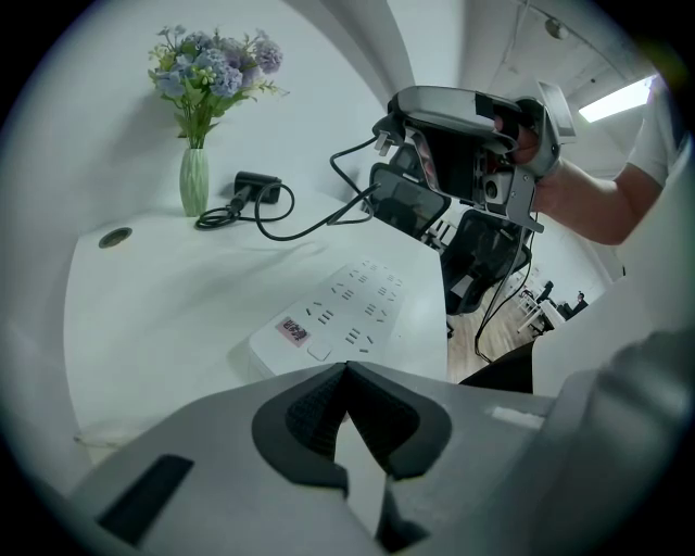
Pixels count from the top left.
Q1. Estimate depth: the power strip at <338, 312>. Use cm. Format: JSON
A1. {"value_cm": 15.1}

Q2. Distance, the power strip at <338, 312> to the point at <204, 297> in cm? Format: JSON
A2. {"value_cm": 14.6}

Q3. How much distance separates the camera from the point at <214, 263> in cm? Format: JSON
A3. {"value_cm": 18.1}

